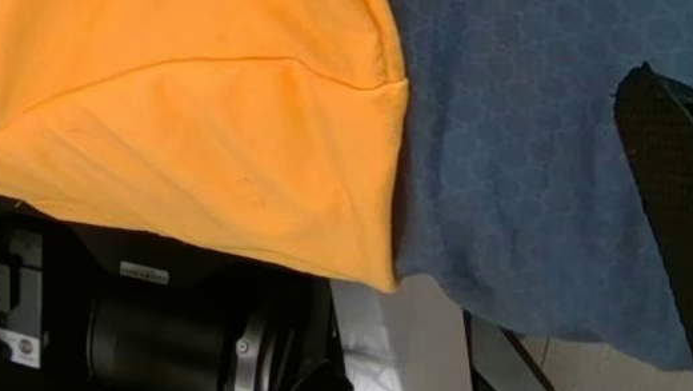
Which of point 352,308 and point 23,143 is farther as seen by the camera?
point 352,308

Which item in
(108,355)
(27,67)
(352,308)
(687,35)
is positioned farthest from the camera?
(108,355)

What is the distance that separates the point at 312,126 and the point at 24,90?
0.095 metres

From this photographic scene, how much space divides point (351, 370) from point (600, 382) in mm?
302

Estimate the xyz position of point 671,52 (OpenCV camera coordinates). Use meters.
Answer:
(0.066, -0.030, 0.187)

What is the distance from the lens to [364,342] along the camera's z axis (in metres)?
0.583

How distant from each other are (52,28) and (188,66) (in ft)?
0.138

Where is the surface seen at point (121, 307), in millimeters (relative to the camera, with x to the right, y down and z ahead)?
(-185, 91, 694)

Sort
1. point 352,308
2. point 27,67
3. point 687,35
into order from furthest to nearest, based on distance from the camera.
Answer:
point 352,308 > point 27,67 > point 687,35

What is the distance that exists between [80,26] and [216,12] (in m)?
0.042

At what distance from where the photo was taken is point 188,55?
21.9 centimetres

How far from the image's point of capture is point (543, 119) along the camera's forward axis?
199 millimetres

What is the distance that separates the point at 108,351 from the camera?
2.341ft

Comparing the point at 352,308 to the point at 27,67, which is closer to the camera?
the point at 27,67

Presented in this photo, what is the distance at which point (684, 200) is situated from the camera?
4.34 inches

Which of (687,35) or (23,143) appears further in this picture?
(23,143)

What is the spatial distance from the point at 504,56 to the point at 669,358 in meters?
0.094

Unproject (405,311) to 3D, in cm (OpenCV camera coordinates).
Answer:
(3.5, 7.3, 57.1)

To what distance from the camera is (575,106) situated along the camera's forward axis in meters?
0.196

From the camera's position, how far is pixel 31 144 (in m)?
0.265

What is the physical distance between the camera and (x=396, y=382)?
57.7 centimetres

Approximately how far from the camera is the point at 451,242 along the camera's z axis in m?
0.233

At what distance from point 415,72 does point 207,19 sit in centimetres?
5.3
